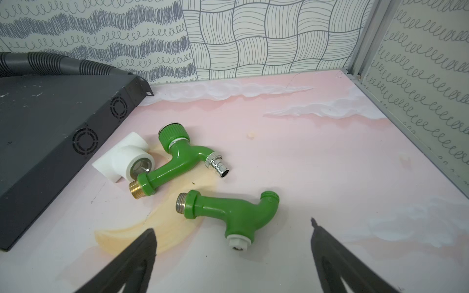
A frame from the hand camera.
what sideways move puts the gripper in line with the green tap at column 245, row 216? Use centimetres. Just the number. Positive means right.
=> +1.1
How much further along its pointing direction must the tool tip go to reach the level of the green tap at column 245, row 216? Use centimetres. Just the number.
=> 4.9
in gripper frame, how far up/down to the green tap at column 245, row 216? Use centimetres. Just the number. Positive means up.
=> -4.0
